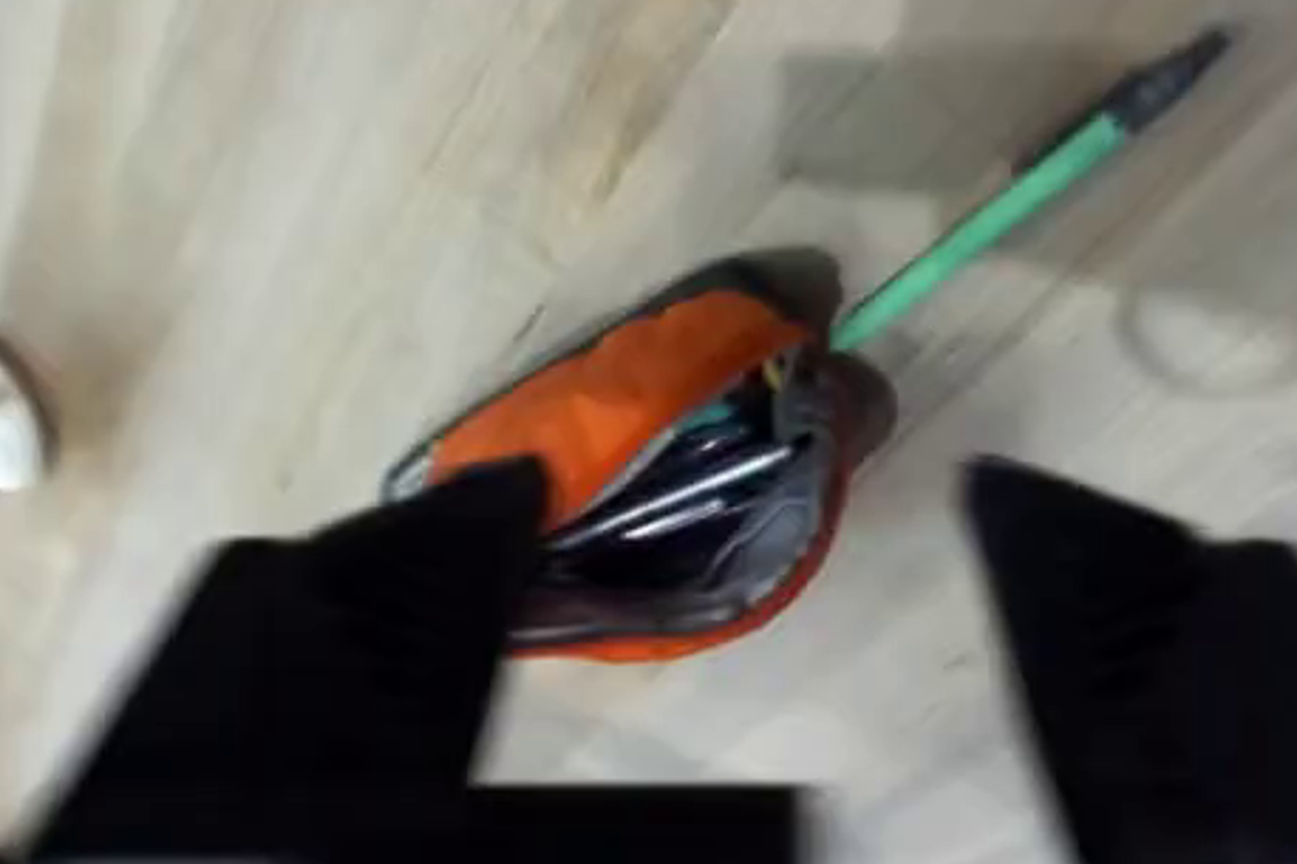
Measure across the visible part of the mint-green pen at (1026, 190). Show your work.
Actual span ≈ 14.6 cm
Endpoints: (838, 348), (1221, 29)
Span in the image = sqrt((1221 - 838)^2 + (348 - 29)^2) = 498 px
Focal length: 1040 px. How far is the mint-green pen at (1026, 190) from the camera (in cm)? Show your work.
Depth = focal length * actual span / span in the image = 1040 * 14.6 / 498 = 30.5 cm
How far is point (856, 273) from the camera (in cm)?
34.3
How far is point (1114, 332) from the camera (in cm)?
32.0
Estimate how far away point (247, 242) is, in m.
0.44
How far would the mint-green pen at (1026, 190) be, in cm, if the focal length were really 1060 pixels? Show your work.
Depth = focal length * actual span / span in the image = 1060 * 14.6 / 498 = 31.1 cm
